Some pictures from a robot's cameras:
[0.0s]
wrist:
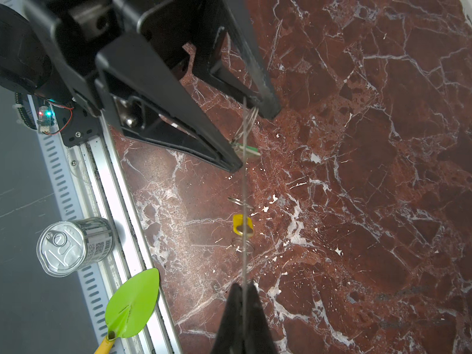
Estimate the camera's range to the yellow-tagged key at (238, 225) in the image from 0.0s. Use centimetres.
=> The yellow-tagged key at (238, 225) in the image from 0.0s appears at a camera distance of 34.4 centimetres.
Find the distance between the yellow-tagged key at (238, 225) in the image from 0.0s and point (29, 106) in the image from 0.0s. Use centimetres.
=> The straight-line distance between the yellow-tagged key at (238, 225) in the image from 0.0s and point (29, 106) in the image from 0.0s is 45.6 centimetres.
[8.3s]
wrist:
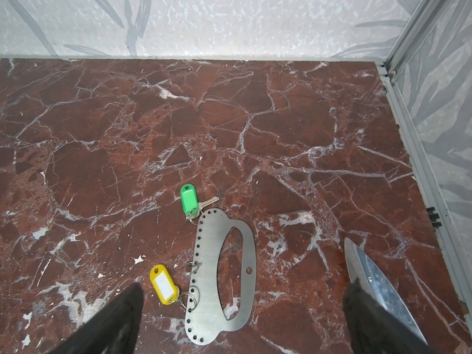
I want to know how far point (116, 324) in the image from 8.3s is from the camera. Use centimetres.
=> Looking through the camera, point (116, 324) in the image from 8.3s is about 7.4 centimetres away.
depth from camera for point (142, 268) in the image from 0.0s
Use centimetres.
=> Along the camera's viewing axis, point (142, 268) in the image from 0.0s is 35.9 centimetres out.
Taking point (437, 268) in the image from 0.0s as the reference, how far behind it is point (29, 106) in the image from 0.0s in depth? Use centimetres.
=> From the camera, point (29, 106) in the image from 0.0s is more distant than point (437, 268) in the image from 0.0s by 6.6 centimetres.
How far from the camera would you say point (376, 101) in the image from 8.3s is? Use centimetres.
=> The distance from the camera to point (376, 101) in the image from 8.3s is 37.3 centimetres.
